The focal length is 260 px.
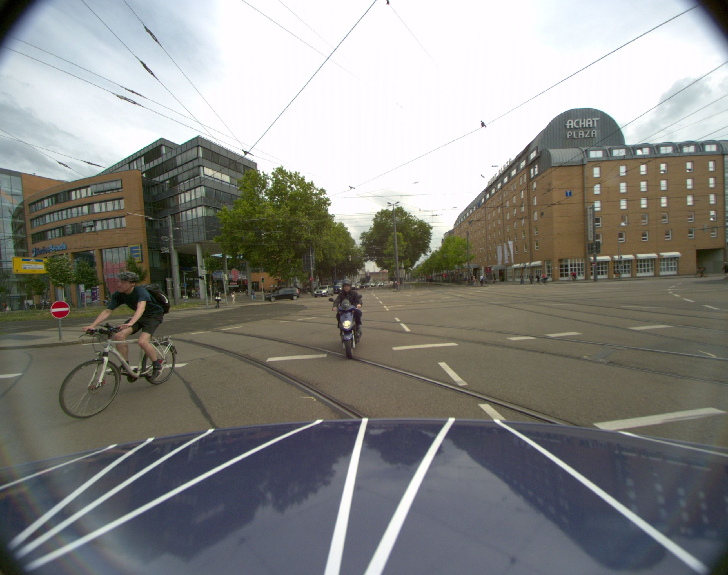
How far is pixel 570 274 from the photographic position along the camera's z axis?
43367 mm

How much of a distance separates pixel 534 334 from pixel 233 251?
3962cm

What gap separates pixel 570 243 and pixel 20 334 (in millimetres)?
61218

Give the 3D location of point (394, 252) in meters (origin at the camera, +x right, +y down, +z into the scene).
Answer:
(6.00, -6.89, 51.59)

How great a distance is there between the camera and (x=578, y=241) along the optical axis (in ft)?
141

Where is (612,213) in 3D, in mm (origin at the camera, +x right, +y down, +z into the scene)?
(41513, -12358, 42901)

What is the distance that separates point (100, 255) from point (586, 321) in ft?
223

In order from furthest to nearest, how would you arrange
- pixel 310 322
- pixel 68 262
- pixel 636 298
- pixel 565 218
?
1. pixel 565 218
2. pixel 68 262
3. pixel 636 298
4. pixel 310 322

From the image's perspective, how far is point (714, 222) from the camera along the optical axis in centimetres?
4325

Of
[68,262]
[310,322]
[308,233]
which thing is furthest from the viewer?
[308,233]

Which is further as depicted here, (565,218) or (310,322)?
(565,218)

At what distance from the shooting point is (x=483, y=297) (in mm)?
20947

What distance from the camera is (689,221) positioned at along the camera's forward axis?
144 feet

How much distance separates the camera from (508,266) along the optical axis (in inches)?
2409

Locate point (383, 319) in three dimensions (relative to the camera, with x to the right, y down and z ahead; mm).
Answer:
(905, 1528, 12076)

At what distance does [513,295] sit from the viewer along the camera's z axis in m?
21.2

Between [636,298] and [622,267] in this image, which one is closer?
[636,298]

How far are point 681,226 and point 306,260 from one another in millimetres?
62930

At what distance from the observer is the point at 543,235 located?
46.1m

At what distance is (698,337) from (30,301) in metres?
93.9

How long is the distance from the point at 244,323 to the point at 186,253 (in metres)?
54.0

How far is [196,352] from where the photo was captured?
736 cm

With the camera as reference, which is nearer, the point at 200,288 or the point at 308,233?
the point at 308,233
